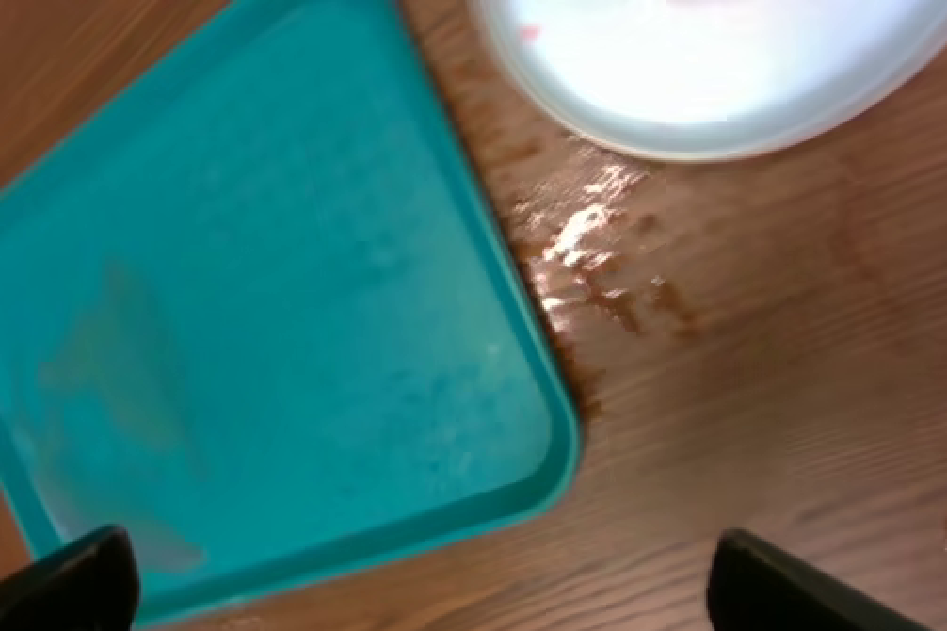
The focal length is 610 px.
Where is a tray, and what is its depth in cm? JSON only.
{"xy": [240, 339], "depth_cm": 36.4}
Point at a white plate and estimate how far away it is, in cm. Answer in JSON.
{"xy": [691, 81], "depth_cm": 25.6}
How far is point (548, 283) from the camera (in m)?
0.297
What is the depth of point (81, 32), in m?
0.369
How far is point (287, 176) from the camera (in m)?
0.333
